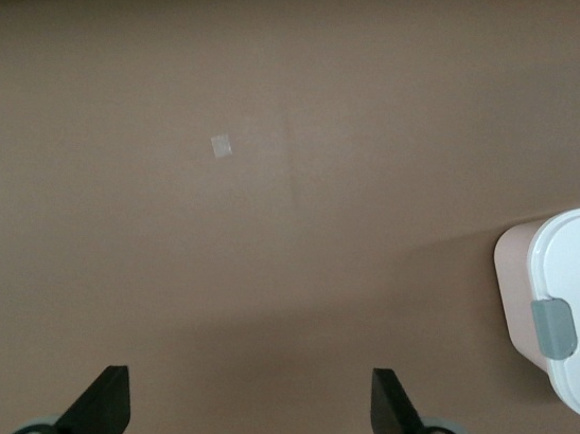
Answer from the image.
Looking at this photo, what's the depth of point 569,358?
Around 44.9 centimeters
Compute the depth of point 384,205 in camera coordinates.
Around 58.3 centimeters
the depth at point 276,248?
Around 58.0 centimeters
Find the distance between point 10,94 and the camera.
Around 56.4 centimeters
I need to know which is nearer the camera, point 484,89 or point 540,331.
Point 540,331
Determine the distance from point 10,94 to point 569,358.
Around 77.8 centimeters
